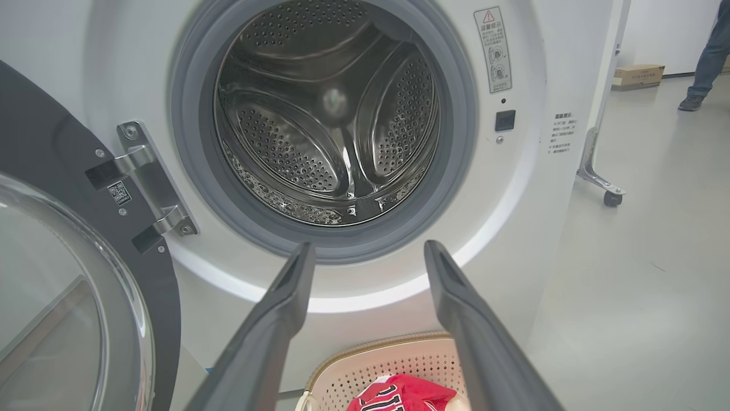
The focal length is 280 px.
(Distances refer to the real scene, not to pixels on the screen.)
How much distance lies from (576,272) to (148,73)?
1.03m

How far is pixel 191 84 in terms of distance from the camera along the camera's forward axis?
280 millimetres

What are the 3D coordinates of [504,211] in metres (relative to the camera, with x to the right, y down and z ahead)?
(0.182, -0.009, 0.360)

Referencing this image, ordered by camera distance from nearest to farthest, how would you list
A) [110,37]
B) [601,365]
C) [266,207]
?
[110,37] → [266,207] → [601,365]

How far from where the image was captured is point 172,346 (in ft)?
0.99

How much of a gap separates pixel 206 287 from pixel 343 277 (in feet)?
0.65

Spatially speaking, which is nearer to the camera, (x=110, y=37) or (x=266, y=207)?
(x=110, y=37)

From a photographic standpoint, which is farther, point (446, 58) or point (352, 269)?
point (352, 269)

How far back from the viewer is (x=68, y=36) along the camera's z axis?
230mm

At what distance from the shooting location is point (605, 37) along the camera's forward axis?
26.3cm

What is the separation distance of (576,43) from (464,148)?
0.14m

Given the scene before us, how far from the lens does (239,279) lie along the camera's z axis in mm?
395

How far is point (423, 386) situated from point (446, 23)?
0.50 meters

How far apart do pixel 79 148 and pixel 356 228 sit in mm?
298

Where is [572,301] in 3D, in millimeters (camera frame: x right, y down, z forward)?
(538, 216, 702)

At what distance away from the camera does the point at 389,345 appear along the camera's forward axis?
0.47 meters

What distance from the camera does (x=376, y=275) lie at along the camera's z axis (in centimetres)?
41.9

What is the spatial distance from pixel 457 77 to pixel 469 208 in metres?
0.16

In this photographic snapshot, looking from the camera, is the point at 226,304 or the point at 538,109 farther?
the point at 226,304

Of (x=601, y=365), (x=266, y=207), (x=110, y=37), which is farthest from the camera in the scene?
(x=601, y=365)

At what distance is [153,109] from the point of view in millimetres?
284

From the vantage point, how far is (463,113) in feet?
1.00

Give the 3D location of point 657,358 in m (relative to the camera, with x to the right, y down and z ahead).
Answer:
(0.641, 0.308, 0.569)
